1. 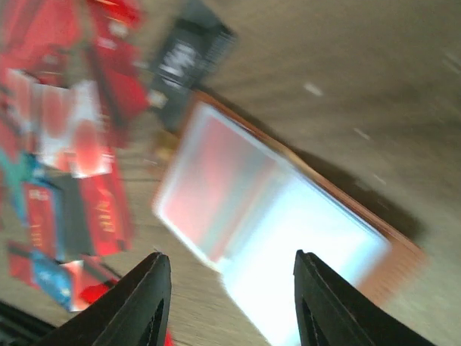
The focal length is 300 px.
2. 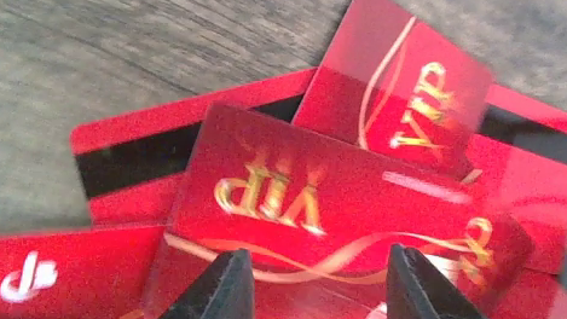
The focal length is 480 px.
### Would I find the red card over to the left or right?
right

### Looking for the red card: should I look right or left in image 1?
left

